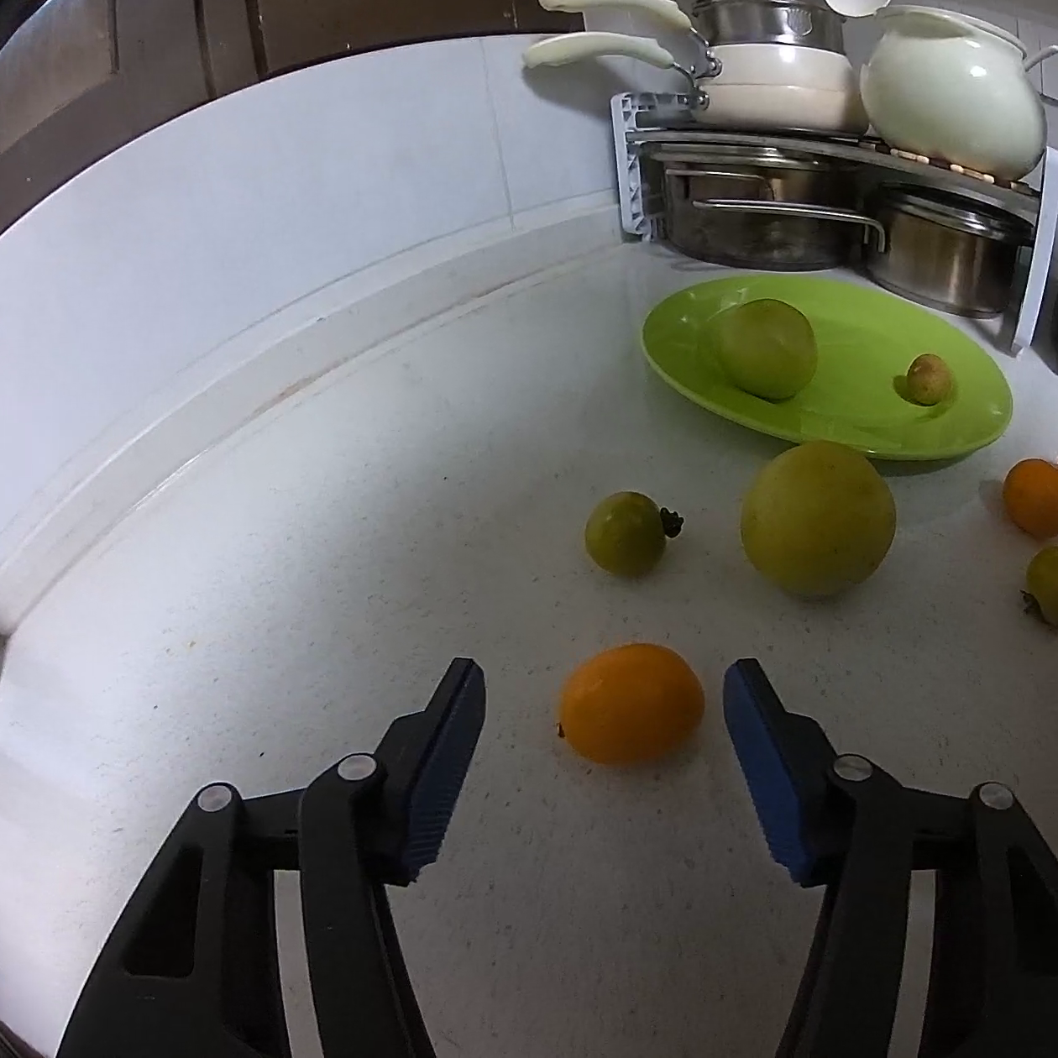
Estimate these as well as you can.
Operator: How long would a straight line from the small yellowish fruit at [929, 379] to the white rack at [827, 146] be? Reply in plain English.
Robot: Straight-line distance, the small yellowish fruit at [929, 379] to the white rack: 225 mm.
Operator: Would the small orange make it through a 60 mm-wide passage?
Robot: Yes
Operator: Please identify which of the large green fruit at [767, 349] and the small orange is nearest the camera. Use a full sentence.
Robot: Of the large green fruit at [767, 349] and the small orange, nearest the camera position is the small orange.
Operator: how far between the green plate at [861, 420] and the small orange at [631, 703]
Use a full sentence.
Robot: The green plate and the small orange are 189 mm apart.
Operator: What's the distance to the white rack from the camera position? Use a full sentence.
Robot: The white rack lies at roughly 283 mm from the camera.
